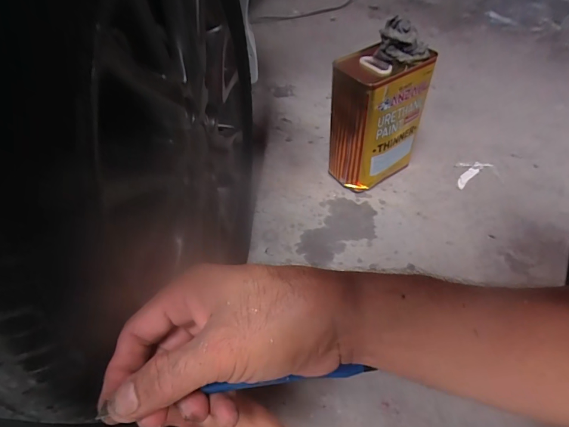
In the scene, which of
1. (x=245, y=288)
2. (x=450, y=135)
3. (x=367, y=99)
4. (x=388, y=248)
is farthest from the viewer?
(x=450, y=135)

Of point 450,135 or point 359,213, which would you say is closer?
point 359,213

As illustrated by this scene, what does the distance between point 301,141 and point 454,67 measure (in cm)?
52.9

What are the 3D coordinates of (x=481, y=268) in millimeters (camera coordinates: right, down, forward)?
(337, 93, 602)

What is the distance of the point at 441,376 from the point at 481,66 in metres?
1.084

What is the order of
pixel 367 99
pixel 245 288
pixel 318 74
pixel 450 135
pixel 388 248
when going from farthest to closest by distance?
1. pixel 318 74
2. pixel 450 135
3. pixel 388 248
4. pixel 367 99
5. pixel 245 288

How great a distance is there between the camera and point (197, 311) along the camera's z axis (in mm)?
204

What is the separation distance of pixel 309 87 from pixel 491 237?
671 mm

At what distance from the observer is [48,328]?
20.3 centimetres

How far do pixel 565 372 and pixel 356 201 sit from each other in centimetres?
54.2

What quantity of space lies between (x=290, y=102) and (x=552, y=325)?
0.887 m

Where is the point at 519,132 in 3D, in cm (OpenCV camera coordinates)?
(55.2, -19.1, 82.8)

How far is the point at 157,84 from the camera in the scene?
1.047ft

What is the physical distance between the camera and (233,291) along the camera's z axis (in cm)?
19.3

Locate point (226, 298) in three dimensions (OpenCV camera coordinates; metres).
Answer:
(-0.032, 0.046, 0.192)

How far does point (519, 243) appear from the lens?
2.074 feet

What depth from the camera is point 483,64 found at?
103.1cm

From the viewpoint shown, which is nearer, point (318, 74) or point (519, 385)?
point (519, 385)

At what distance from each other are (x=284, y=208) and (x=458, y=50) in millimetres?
791

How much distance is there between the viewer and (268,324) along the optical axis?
0.176 metres

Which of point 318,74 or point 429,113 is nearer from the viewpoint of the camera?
point 429,113

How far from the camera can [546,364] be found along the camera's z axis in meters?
0.197

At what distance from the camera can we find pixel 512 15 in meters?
1.257
